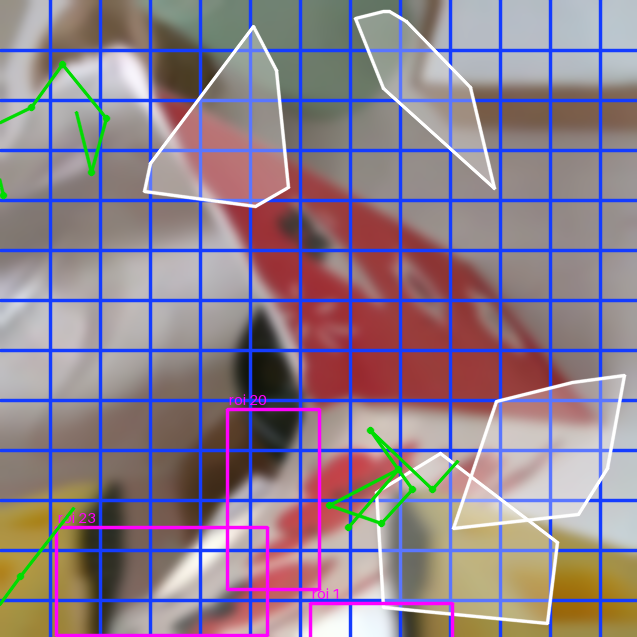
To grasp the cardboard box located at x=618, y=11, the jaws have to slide right.
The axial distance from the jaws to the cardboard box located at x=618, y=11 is 26.0 cm.
